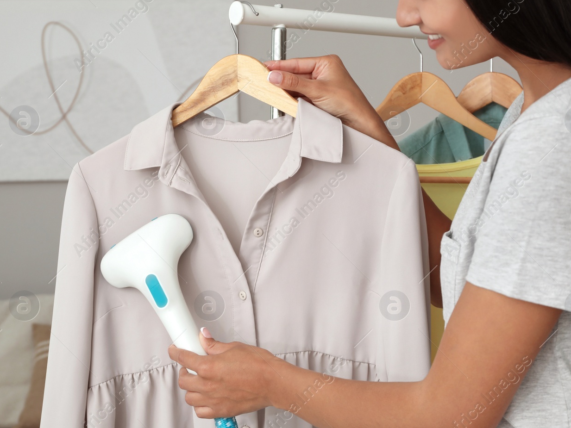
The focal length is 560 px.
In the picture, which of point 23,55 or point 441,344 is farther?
point 23,55

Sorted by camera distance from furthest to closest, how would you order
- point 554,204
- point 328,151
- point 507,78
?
point 507,78 → point 328,151 → point 554,204

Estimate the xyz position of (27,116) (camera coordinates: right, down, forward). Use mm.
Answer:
(-1059, -399, 2316)

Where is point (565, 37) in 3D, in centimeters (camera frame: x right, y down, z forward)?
(29, -18, 57)

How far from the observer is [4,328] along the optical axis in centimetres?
215

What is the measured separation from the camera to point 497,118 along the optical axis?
4.38 feet

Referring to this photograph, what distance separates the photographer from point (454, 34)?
64 centimetres

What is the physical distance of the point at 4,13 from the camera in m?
2.27

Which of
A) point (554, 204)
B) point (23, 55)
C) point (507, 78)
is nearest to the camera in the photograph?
point (554, 204)

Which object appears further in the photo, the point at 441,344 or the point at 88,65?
the point at 88,65

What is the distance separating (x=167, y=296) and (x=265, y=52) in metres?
1.73

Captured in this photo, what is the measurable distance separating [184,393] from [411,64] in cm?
188

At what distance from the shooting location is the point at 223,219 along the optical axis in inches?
35.4

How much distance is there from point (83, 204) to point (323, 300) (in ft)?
1.26

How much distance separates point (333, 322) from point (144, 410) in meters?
0.31

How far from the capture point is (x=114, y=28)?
89.3 inches

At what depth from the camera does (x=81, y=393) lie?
0.80m

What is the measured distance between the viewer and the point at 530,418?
636 mm

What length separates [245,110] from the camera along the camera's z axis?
7.75 ft

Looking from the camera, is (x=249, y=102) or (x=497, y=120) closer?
(x=497, y=120)

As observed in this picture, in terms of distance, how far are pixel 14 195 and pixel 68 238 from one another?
177cm

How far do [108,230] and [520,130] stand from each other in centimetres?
58

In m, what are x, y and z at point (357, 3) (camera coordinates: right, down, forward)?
(0.30, -0.88, 2.32)
